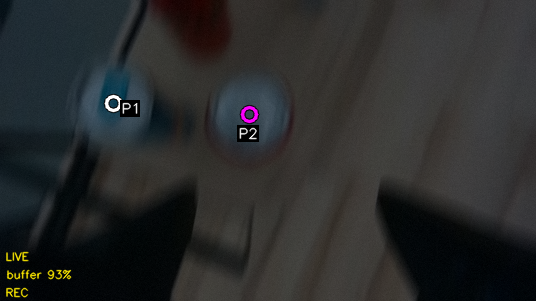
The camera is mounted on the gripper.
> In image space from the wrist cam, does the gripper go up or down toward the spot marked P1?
Up.
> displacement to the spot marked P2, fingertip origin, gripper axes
24 millimetres to the left; 17 millimetres up; 84 millimetres forward.
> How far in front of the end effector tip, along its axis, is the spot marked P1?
Approximately 71 millimetres.
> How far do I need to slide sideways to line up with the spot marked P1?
108 millimetres to the left.
